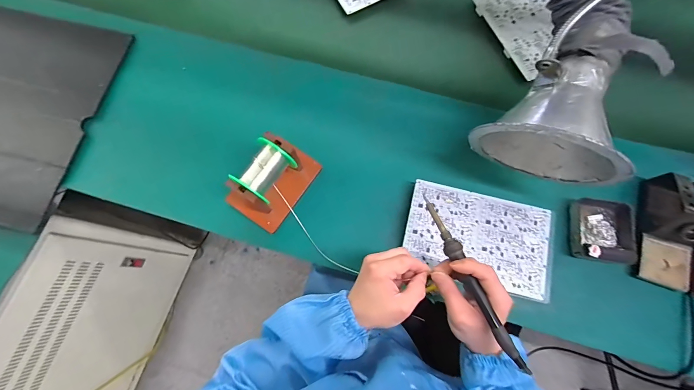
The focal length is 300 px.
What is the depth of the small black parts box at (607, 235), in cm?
45.4
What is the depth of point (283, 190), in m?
0.415
